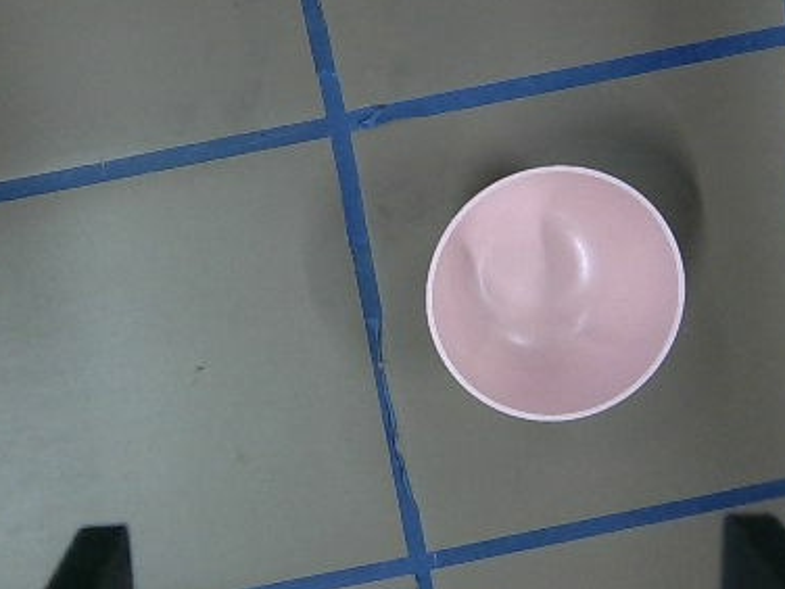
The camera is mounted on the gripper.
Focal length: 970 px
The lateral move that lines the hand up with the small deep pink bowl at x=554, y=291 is 8.9 centimeters right.
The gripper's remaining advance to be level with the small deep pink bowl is 33.1 centimeters.
